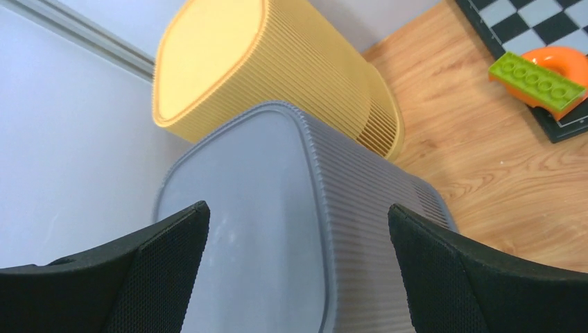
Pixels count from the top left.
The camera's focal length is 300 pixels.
| gripper lateral delta to the large grey container at (256, 173) | Left by 3 centimetres. |
